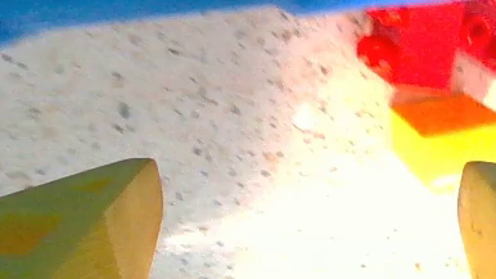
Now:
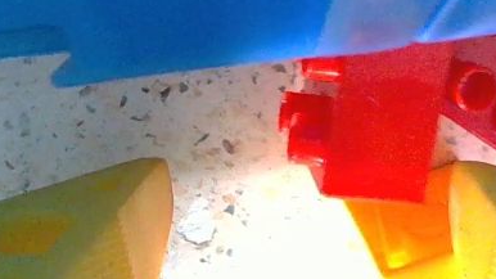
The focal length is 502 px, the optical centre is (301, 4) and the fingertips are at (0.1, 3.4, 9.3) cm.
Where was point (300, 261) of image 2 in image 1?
[364, 142]
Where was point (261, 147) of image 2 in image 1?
[344, 70]
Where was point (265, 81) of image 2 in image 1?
[345, 29]
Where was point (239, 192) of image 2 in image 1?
[329, 98]
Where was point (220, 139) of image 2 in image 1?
[318, 66]
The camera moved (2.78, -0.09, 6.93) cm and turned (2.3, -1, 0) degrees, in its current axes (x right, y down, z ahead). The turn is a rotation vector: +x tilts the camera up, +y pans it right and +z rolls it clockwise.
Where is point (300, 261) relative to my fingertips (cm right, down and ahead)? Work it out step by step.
In image 1: (364, 142)
Lens distortion: small
With the camera's turn undone = (364, 142) rotated by (-2.3, 1, 0) degrees = (374, 164)
Disparity in y = 164 − 261 = -97 px
Pixels from centre = 164 − 4 = 160 px
Depth = (focal length × move down − pixels from centre × move ahead) / disparity = (502 × (-0.09) − 160 × 6.93) / (-97) = (-45.18 − 1108.8) / (-97) = -1153.98 / (-97) = 11.9 cm
Right of the camera = (x − centre x) × depth / focal length = (300 − 301) × 11.9 / 502 = 0.0 cm
Down from the camera = (y − centre y) × depth / focal length = (261 − 4) × 11.9 / 502 = 6.1 cm
From the fingertips = (right, down, depth) − fingertips = (0.0, 6.1, 11.9) − (0.1, 3.4, 9.3) = (-0.1, 2.7, 2.6) cm
Between the fingers? no
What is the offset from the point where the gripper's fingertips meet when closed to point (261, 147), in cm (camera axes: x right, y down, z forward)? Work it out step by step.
In image 1: (344, 70)
Lens distortion: small
With the camera's turn undone = (344, 70) rotated by (-2.3, 1, 0) degrees = (353, 91)
Disparity in x = 353 − 261 = 92 px
Pixels from centre = 353 − 301 = 52 px
Depth = (focal length × move right − pixels from centre × move ahead) / disparity = (502 × 2.78 − 52 × 6.93) / 92 = (1395.56 − 360.36) / 92 = 1035.2 / 92 = 11.3 cm
Right of the camera = (x − centre x) × depth / focal length = (261 − 301) × 11.3 / 502 = -0.9 cm
Down from the camera = (y − centre y) × depth / focal length = (147 − 4) × 11.3 / 502 = 3.2 cm
From the fingertips = (right, down, depth) − fingertips = (-0.9, 3.2, 11.3) − (0.1, 3.4, 9.3) = (-1.0, -0.2, 2.0) cm
Between the fingers? no
